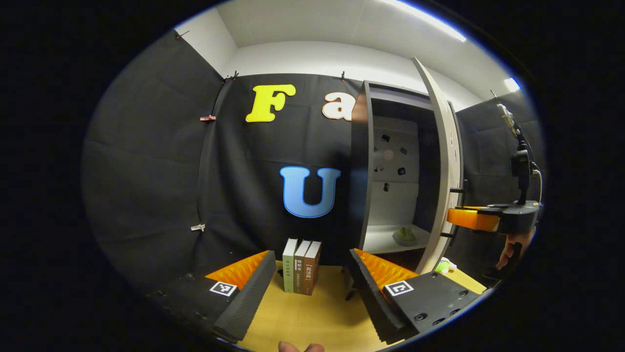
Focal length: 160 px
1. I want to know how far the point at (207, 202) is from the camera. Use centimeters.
About 70.8 centimeters
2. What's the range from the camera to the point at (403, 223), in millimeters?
About 681 millimeters
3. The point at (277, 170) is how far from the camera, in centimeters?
About 82.2 centimeters
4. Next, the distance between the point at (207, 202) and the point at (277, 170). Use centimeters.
About 44.6 centimeters
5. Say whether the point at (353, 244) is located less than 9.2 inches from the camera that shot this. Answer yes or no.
No
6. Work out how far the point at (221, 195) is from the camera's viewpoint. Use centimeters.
About 75.2 centimeters
